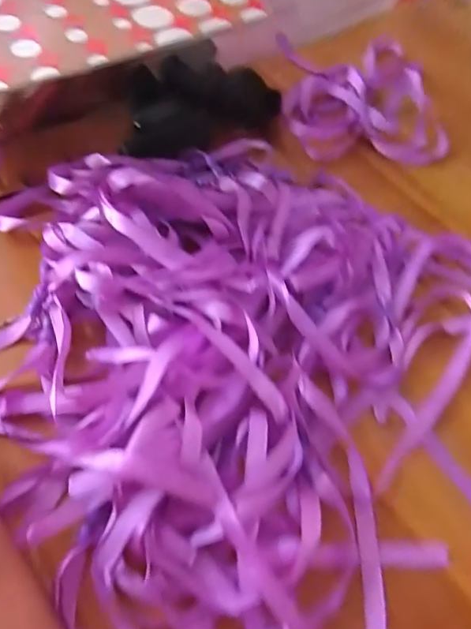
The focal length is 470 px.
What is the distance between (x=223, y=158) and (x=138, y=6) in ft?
0.375

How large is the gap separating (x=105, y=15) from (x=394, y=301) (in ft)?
0.876

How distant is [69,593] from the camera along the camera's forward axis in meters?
0.221

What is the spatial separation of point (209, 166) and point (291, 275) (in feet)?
0.418

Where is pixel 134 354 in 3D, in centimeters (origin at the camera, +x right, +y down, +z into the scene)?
(-5.5, 2.2, 25.3)

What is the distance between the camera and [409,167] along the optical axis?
40.9 centimetres

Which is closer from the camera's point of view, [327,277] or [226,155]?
[327,277]

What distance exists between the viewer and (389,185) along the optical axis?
1.327 ft

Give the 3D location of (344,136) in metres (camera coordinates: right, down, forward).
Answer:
(0.093, -0.152, 0.402)

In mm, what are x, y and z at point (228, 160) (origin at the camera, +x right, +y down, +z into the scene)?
(-6, -122, 373)

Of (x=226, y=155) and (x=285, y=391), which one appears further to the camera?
(x=226, y=155)

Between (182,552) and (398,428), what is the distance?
0.139 metres

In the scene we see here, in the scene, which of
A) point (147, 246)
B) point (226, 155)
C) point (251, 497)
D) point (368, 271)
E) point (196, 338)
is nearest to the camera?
point (251, 497)

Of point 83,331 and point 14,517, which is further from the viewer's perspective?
point 83,331

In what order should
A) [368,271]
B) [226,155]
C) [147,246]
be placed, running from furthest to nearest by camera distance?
[226,155] → [368,271] → [147,246]

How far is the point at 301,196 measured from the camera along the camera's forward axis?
342 millimetres

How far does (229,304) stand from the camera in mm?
268

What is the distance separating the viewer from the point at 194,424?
239 millimetres

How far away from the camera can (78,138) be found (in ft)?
1.243

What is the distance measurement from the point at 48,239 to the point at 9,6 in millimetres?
158

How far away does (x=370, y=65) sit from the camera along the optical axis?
46.7cm

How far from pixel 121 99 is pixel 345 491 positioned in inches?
14.27

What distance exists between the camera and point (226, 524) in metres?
0.220
